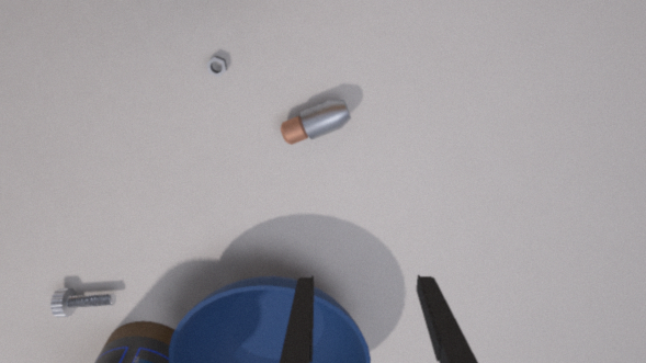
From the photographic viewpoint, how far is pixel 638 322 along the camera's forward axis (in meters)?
0.341

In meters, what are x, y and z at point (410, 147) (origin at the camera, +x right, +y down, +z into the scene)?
(0.052, -0.020, 0.283)

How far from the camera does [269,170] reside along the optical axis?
0.953 feet

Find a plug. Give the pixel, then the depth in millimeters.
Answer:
(316, 122), 259 millimeters

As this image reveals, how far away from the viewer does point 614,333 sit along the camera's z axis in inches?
13.60

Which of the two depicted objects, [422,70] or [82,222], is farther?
[82,222]

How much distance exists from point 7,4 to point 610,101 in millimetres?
332

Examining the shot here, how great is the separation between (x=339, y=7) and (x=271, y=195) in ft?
0.390

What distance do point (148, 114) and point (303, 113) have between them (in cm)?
9.1

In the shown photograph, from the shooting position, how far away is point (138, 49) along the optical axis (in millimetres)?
259

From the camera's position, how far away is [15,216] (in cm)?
30.7

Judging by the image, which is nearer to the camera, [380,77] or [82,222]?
[380,77]

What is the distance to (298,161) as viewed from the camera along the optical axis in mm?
288

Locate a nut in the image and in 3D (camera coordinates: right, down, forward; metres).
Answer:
[213,70], at (-0.060, -0.061, 0.261)

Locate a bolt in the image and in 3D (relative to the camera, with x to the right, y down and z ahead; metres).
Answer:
[70,299], at (-0.171, 0.080, 0.322)

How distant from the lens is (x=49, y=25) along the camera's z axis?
0.833 ft

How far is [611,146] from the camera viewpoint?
0.924 ft

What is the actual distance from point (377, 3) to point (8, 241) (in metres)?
0.280

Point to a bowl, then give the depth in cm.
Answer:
(260,330), 34.2 cm

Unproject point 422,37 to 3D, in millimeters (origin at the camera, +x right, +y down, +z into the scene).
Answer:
(53, -77, 255)
